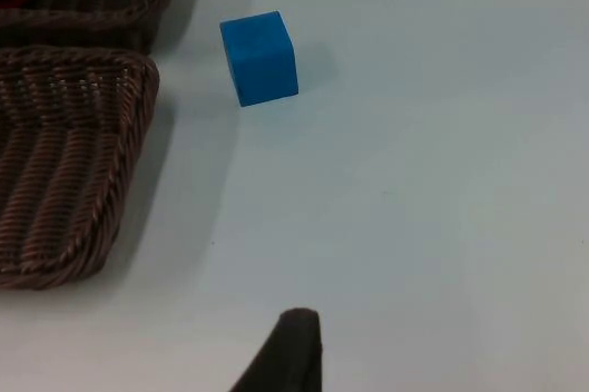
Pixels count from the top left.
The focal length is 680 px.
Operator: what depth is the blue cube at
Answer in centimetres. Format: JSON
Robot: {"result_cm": 52.3}
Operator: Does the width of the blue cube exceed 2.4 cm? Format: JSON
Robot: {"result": true}
